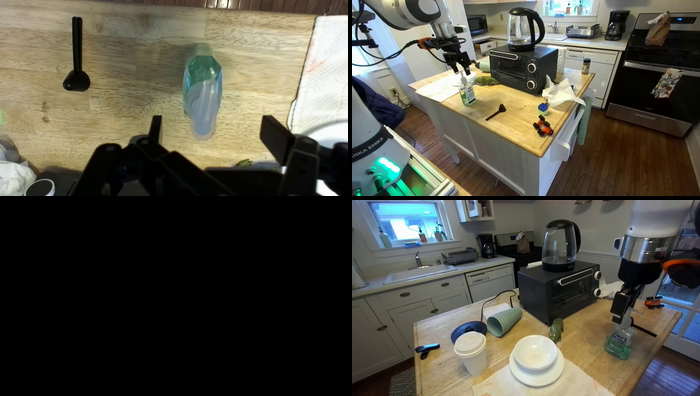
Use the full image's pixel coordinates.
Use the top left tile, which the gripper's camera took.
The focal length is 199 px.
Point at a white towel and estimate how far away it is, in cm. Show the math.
Location: (326, 68)
Edge pixels: (317, 17), (317, 126)
Size in the image = 126 - 17 = 109 px
True size ≈ 15.9 cm
Distance from the camera = focal length · true size / size in the image = 199 · 15.9 / 109 = 29.0 cm
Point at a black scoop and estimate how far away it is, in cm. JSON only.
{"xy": [77, 54], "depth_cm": 30.3}
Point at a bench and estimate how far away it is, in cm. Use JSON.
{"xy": [122, 81], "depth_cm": 31.8}
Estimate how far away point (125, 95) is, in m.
0.326
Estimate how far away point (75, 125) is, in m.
0.359
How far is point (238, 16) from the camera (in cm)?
26.7
